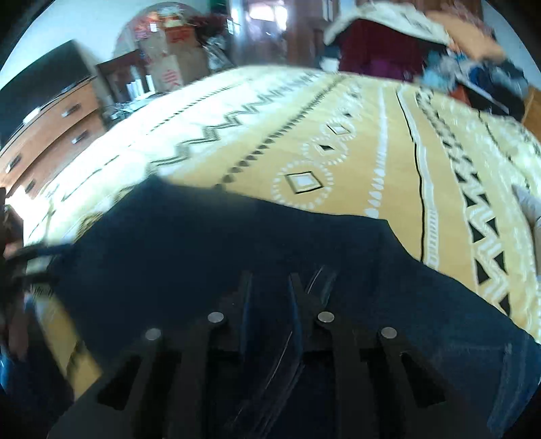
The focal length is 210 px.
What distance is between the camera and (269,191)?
24.1cm

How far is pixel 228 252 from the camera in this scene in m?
0.169

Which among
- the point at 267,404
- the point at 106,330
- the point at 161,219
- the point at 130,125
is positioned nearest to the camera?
the point at 267,404

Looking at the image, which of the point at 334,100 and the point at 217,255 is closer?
the point at 217,255

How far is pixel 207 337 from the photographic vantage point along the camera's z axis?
0.216 feet

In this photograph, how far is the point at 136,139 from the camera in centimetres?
37.4

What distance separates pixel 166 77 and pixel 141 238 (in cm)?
163.4

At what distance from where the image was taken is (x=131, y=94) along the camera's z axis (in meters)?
1.066

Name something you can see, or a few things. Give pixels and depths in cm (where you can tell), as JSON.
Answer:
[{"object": "bedcover", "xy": [372, 152]}, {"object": "wooden dresser", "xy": [50, 134]}, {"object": "pants", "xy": [236, 236], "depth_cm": 17.9}]

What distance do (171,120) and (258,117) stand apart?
0.225 m

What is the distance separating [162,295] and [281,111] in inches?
15.87

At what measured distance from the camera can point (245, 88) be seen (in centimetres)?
55.0

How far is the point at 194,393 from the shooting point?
40 mm

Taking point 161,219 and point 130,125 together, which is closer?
point 161,219

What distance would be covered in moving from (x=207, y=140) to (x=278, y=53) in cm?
201.9

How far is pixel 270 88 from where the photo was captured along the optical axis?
1.758 ft

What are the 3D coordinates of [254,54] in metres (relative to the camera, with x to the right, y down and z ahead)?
(-0.165, -1.778, 1.612)

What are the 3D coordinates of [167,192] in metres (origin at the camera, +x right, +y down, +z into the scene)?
(-0.123, -0.040, 0.225)
